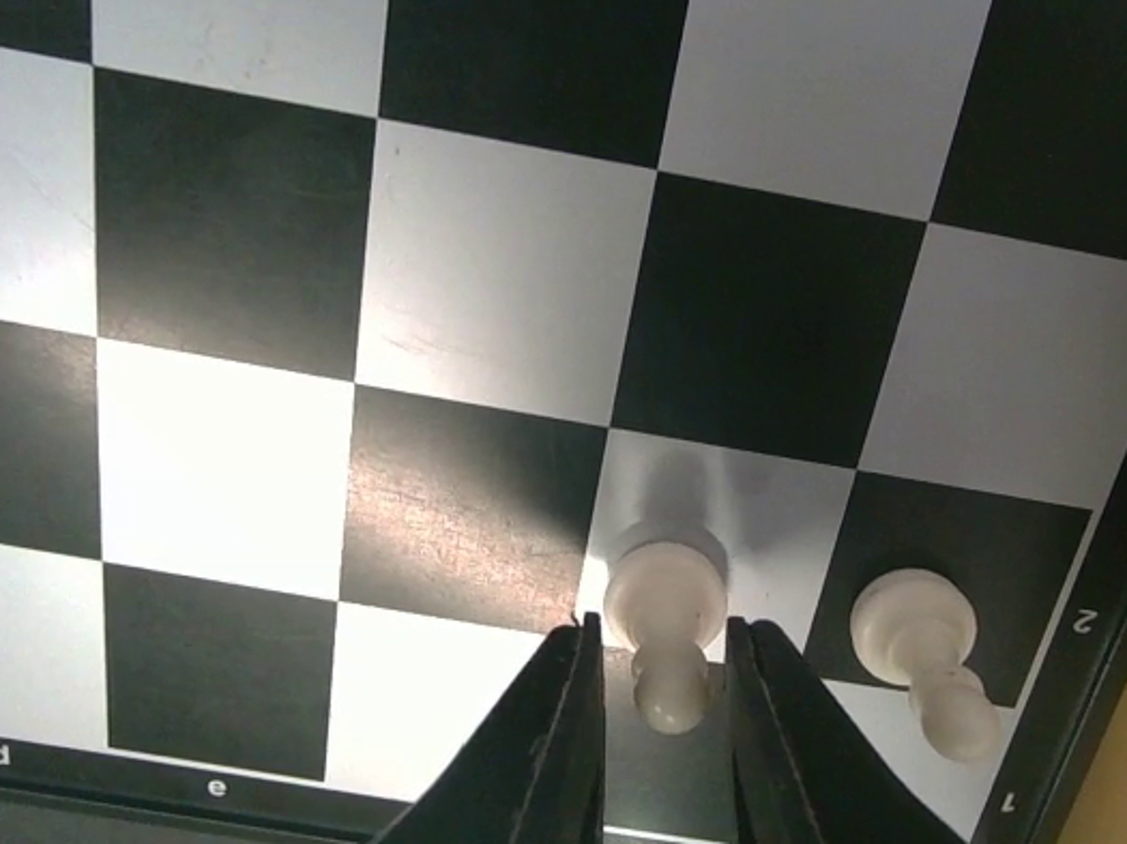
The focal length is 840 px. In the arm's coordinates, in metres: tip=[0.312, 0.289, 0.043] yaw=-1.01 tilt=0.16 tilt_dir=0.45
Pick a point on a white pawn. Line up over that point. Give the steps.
White pawn: pixel (913, 621)
Where the gripper would land: (664, 664)
Gap right in the picture: about 0.031 m
Gap up in the picture: about -0.001 m
Picture right, in the arm's axes = (cos(yaw), sin(yaw)) = (cos(-1.01), sin(-1.01)) = (0.532, -0.847)
Picture up, in the arm's axes = (-sin(yaw), cos(yaw)) = (0.847, 0.532)
Move = gap right * picture right + gap up * picture up = 0.031 * (0.532, -0.847) + (-0.001) * (0.847, 0.532) = (0.016, -0.027) m
Goal = tip + move = (0.312, 0.289) + (0.016, -0.027) = (0.328, 0.262) m
Distance to move = sqrt(0.016^2 + (-0.027)^2) = 0.031 m
Already lined up (within 0.02 m)? 0.031 >= 0.02, so no
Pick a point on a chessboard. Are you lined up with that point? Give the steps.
Chessboard: pixel (460, 224)
Where the gripper would land: (664, 664)
Gap right in the picture: about -0.023 m
Gap up in the picture: about 0.048 m
Picture right, in the arm's axes = (cos(yaw), sin(yaw)) = (cos(-1.01), sin(-1.01)) = (0.532, -0.847)
Picture up, in the arm's axes = (-sin(yaw), cos(yaw)) = (0.847, 0.532)
Move = gap right * picture right + gap up * picture up = -0.023 * (0.532, -0.847) + 0.048 * (0.847, 0.532) = (0.028, 0.045) m
Goal = tip + move = (0.312, 0.289) + (0.028, 0.045) = (0.340, 0.334) m
Distance to move = sqrt(0.028^2 + 0.045^2) = 0.053 m
Lined up (within 0.02 m)? 0.053 >= 0.02, so no
